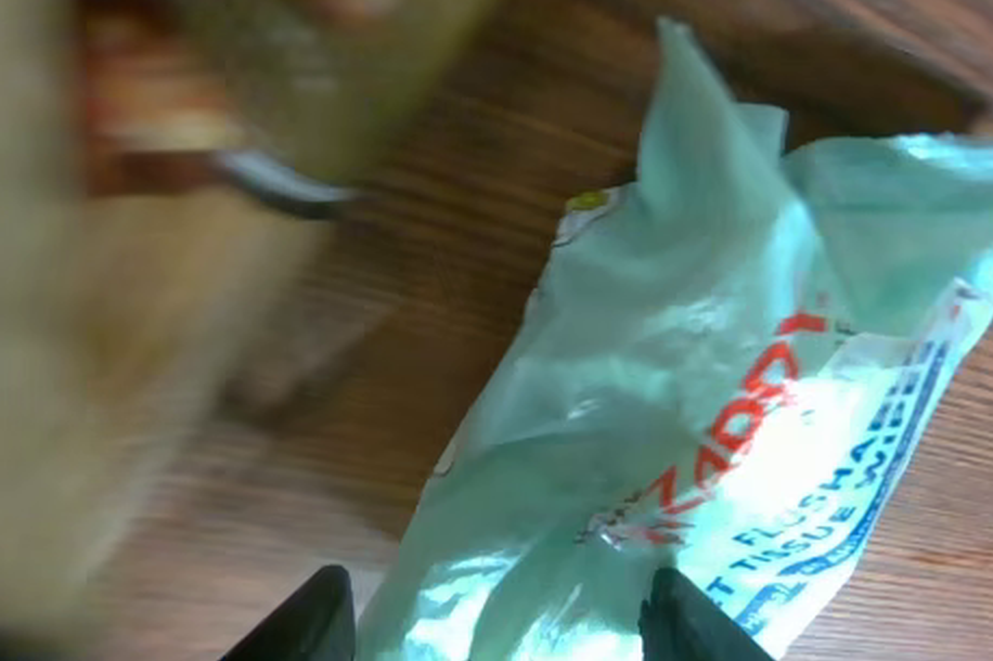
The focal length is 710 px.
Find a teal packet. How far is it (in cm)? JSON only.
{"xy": [770, 293], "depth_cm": 8.1}
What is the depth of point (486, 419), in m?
0.09
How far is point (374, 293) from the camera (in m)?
0.10
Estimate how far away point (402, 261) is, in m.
0.10
